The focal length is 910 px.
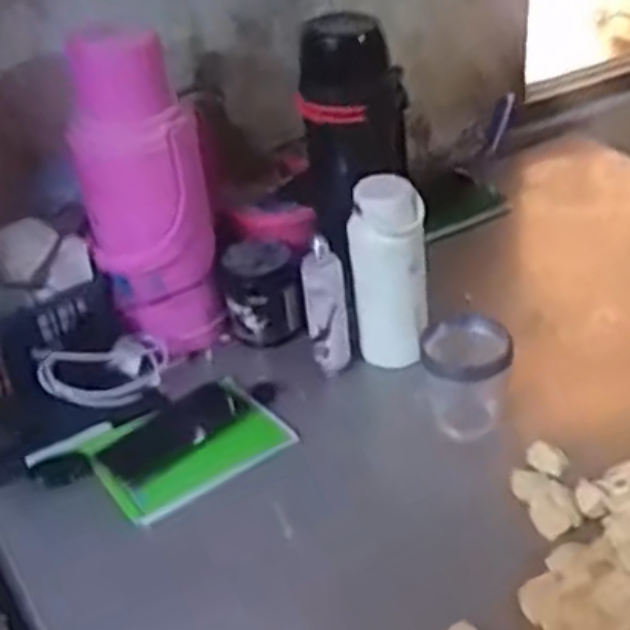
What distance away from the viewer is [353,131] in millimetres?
1202

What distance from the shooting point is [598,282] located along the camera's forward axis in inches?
54.61

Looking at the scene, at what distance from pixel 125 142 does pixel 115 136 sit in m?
0.02

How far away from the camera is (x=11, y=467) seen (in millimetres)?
1123

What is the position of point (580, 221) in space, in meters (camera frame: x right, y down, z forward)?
(0.478, -0.167, 1.600)

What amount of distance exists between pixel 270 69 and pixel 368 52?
0.20m

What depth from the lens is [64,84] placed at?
47.14 inches

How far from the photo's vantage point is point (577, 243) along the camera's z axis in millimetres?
1508

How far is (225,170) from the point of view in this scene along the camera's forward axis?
4.623 ft

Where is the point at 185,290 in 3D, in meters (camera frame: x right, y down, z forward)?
(-0.169, -0.031, 1.259)

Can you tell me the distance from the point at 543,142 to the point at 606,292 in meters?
0.57

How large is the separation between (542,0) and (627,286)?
59.16 inches

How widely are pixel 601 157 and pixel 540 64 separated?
1015 millimetres

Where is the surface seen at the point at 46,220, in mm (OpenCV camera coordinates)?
(-344, -121, 1256)

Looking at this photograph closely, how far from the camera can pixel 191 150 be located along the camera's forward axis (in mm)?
1160

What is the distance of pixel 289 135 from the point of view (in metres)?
1.40

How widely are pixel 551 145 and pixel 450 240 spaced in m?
0.46

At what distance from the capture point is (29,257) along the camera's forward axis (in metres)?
1.20
